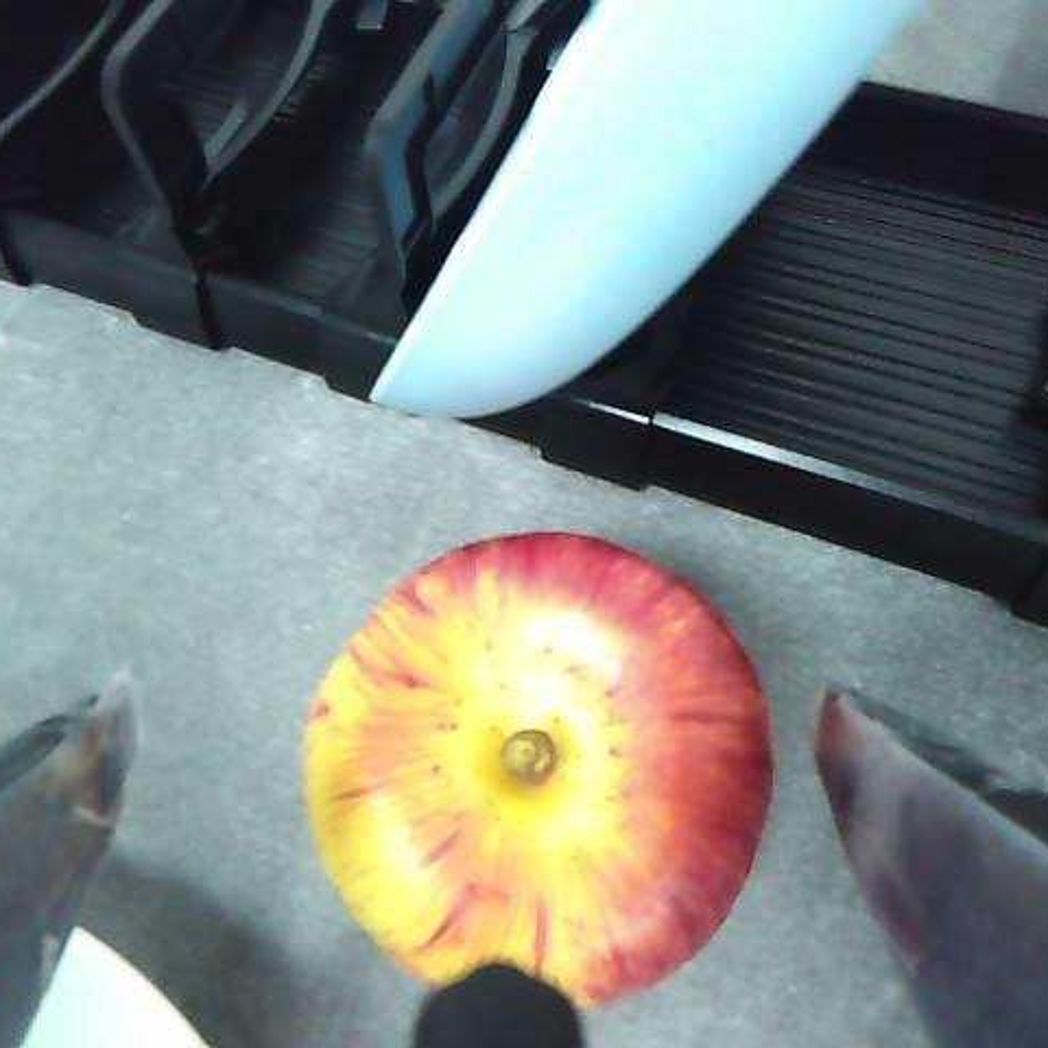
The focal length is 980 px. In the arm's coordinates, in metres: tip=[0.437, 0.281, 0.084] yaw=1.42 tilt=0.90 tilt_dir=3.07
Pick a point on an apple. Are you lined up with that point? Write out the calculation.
Apple: pixel (536, 754)
Where the gripper would land if lowered straight down: (481, 711)
Gap right in the image ≈ 0.007 m
Gap up in the image ≈ -0.006 m
Image right, in the arm's axes = (cos(yaw), sin(yaw)) = (cos(1.42), sin(1.42)) = (0.150, 0.989)
Image up, in the arm's axes = (-sin(yaw), cos(yaw)) = (-0.989, 0.150)
Move = gap right · image right + gap up · image up = 0.007 · (0.150, 0.989) + (-0.006) · (-0.989, 0.150) = (0.007, 0.006) m
Goal = tip + move = (0.437, 0.281) + (0.007, 0.006) = (0.444, 0.287) m
Length of the move = √(0.007² + 0.006²) = 0.009 m
Lined up (within 0.02 m)? 0.009 < 0.02, so yes
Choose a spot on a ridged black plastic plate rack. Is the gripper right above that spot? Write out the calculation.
Ridged black plastic plate rack: pixel (859, 418)
Where the gripper would land if lowered straight down: (481, 711)
Gap right in the image ≈ 0.076 m
Gap up in the image ≈ 0.080 m
Image right, in the arm's axes = (cos(yaw), sin(yaw)) = (cos(1.42), sin(1.42)) = (0.150, 0.989)
Image up, in the arm's axes = (-sin(yaw), cos(yaw)) = (-0.989, 0.150)
Move = gap right · image right + gap up · image up = 0.076 · (0.150, 0.989) + 0.080 · (-0.989, 0.150) = (-0.068, 0.087) m
Goal = tip + move = (0.437, 0.281) + (-0.068, 0.087) = (0.369, 0.368) m
Length of the move = √((-0.068)² + 0.087²) = 0.110 m
Lined up (within 0.02 m)? 0.110 ≥ 0.02, so no
